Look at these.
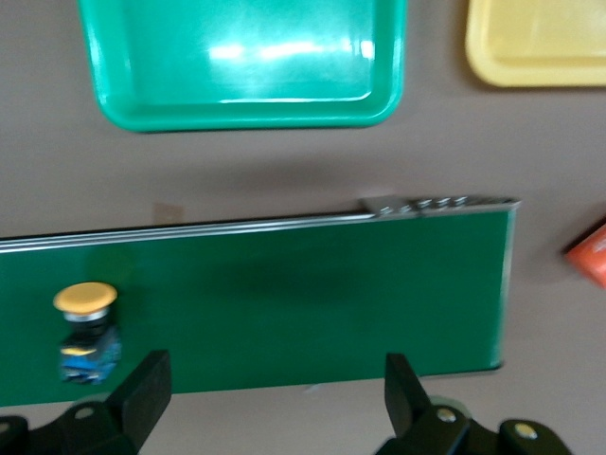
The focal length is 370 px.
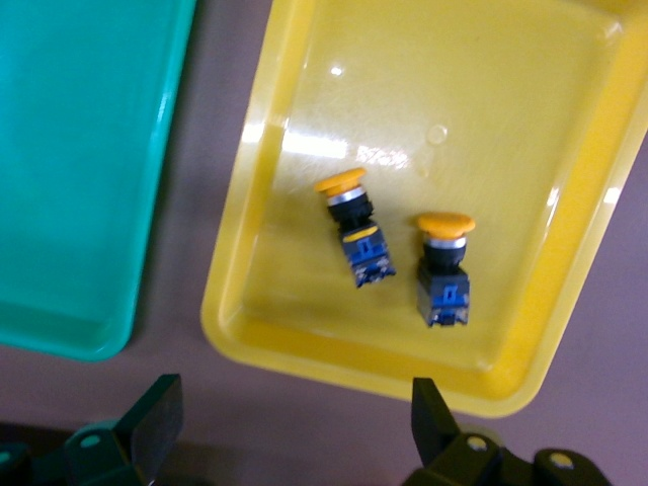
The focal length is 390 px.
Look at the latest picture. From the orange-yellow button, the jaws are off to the left as seen in the photo.
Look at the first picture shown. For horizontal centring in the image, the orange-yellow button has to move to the right.
